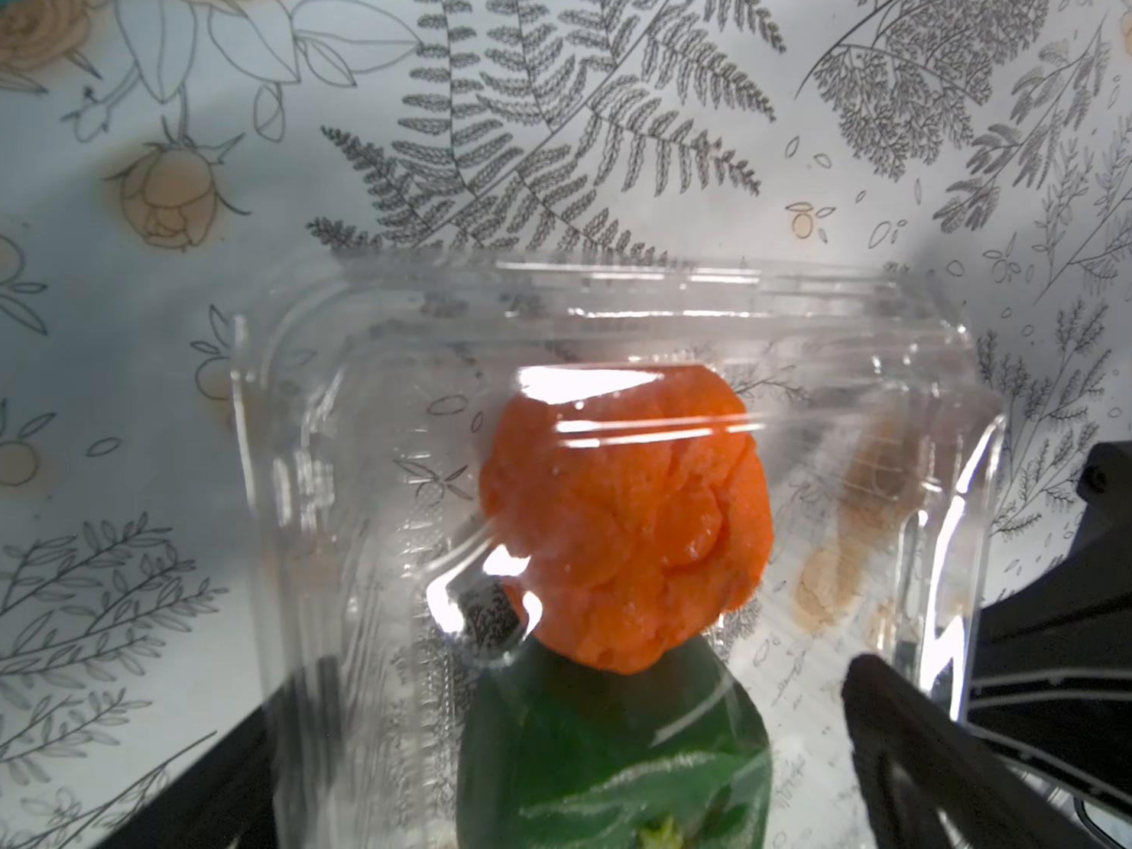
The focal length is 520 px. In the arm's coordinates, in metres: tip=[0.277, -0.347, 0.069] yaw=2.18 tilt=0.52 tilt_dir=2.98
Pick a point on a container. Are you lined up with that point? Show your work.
Container: at (468, 315)
Going straight down, the gripper lands at: (574, 657)
Offset right in the picture ~ -0.013 m
Offset up in the picture ~ 0.064 m
Picture right, in the arm's axes = (cos(yaw), sin(yaw)) = (cos(2.18), sin(2.18)) = (-0.572, 0.820)
Picture up, in the arm's axes = (-sin(yaw), cos(yaw)) = (-0.820, -0.572)
Move = offset right * picture right + offset up * picture up = -0.013 * (-0.572, 0.820) + 0.064 * (-0.820, -0.572) = (-0.045, -0.047) m
New position = tip + move = (0.277, -0.347) + (-0.045, -0.047) = (0.232, -0.394) m
Length of the move = sqrt((-0.045)**2 + (-0.047)**2) = 0.065 m
Lined up (within 0.02 m)? 0.065 >= 0.02, so no
